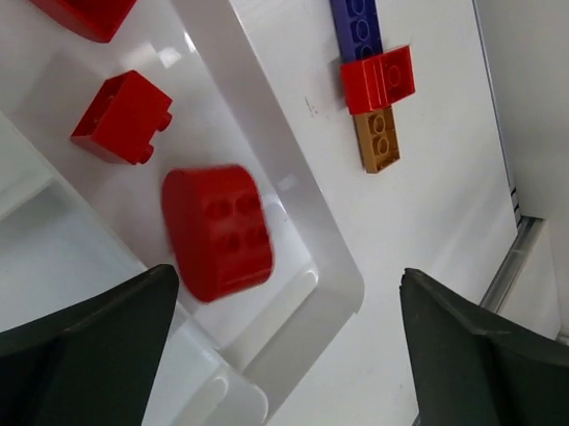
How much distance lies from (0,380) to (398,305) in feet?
1.10

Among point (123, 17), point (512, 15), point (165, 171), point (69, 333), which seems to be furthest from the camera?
point (512, 15)

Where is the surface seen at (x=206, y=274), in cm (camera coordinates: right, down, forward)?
(-3.5, 2.8, 18.4)

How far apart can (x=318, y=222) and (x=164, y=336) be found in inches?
4.90

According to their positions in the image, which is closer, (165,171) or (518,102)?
(165,171)

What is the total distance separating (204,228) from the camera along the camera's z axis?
0.18m

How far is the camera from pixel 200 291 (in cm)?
19.1

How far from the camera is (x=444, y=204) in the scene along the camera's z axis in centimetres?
39.2

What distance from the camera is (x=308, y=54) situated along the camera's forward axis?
10.11 inches

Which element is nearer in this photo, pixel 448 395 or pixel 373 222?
pixel 448 395

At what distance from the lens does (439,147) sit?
0.37m

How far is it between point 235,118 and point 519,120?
42.3cm

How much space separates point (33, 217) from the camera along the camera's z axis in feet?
0.55

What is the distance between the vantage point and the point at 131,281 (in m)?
0.12

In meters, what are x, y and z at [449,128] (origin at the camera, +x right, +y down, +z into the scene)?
(0.156, -0.080, 0.381)

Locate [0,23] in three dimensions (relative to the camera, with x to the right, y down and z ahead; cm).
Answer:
(-10.3, -6.9, 15.4)

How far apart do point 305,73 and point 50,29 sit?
14.0 centimetres

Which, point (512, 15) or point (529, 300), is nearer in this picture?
point (512, 15)

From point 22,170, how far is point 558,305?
0.79 metres

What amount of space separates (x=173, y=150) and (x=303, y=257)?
113 mm

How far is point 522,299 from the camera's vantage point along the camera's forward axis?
0.55m

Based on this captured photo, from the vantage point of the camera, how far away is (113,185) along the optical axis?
187 millimetres

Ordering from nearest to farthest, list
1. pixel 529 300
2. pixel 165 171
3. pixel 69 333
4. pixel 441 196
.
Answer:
pixel 69 333 < pixel 165 171 < pixel 441 196 < pixel 529 300
